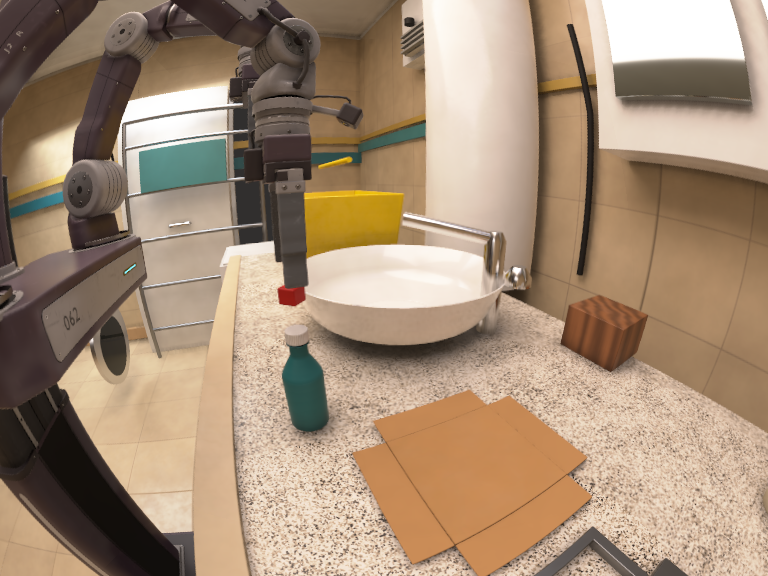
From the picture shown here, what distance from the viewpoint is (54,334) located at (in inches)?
6.95

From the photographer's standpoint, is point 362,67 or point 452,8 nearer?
point 452,8

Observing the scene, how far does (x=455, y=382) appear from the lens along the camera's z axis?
54.8 centimetres

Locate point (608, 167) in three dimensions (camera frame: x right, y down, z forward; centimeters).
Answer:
(71.0, -38.1, 77.7)

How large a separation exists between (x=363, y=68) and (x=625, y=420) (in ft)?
9.940

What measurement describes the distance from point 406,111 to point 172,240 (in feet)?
6.344

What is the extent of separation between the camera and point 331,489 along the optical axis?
0.332 meters

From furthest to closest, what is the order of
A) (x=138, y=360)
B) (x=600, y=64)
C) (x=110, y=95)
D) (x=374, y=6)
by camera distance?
(x=138, y=360), (x=374, y=6), (x=600, y=64), (x=110, y=95)

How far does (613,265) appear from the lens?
0.830m

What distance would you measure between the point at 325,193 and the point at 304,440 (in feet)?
4.183

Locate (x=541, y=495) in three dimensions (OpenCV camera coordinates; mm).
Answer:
(191, 251, 293)

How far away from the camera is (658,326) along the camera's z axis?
69.2 cm

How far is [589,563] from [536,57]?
1.421 metres

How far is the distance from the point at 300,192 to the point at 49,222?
3.303m

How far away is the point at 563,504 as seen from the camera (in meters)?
0.273

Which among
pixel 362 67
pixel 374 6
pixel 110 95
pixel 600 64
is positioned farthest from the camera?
pixel 362 67

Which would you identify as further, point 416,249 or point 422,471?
point 416,249

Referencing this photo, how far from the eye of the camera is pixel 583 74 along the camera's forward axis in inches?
27.56

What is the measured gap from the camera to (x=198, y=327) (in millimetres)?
2290

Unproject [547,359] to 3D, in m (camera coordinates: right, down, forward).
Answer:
(0.347, 0.152, 0.600)

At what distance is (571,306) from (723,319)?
502 mm

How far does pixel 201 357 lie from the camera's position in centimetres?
217.4
